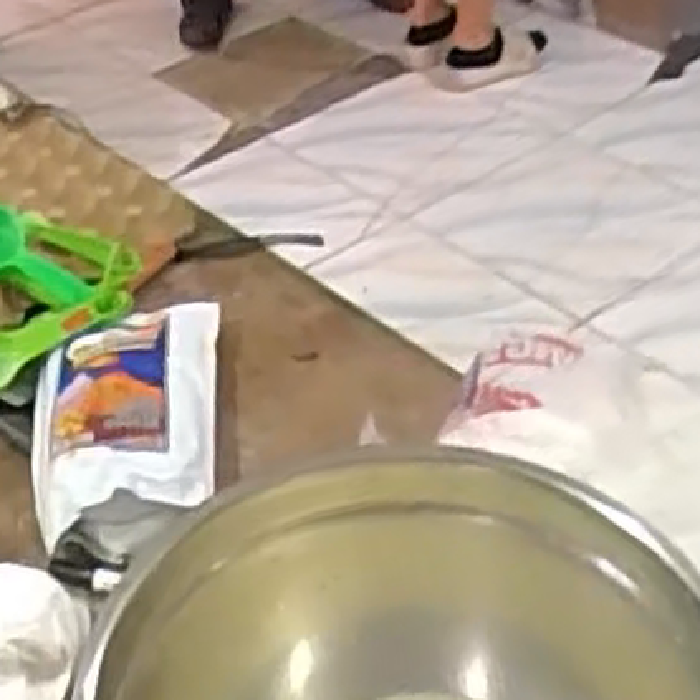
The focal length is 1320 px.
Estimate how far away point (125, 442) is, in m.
0.919
